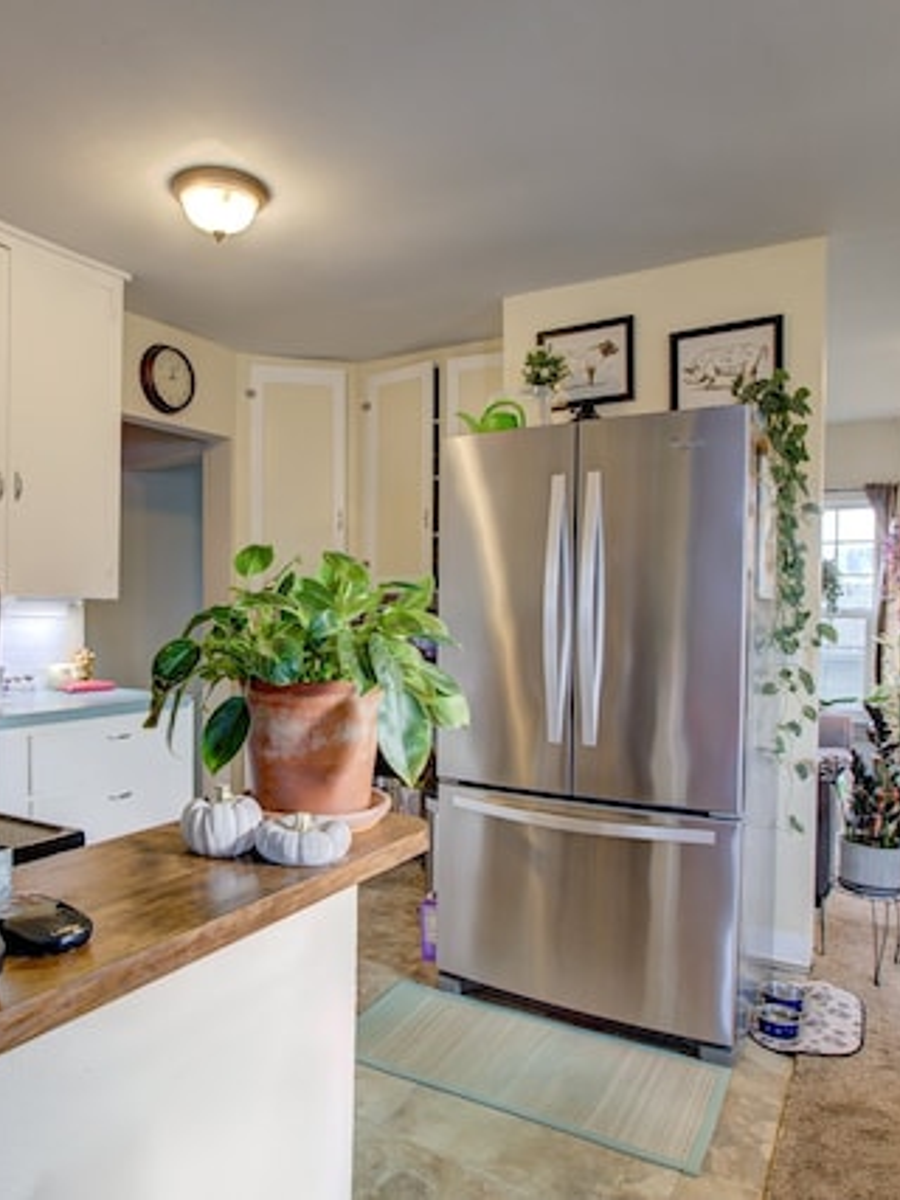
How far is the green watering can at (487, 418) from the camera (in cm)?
281.5
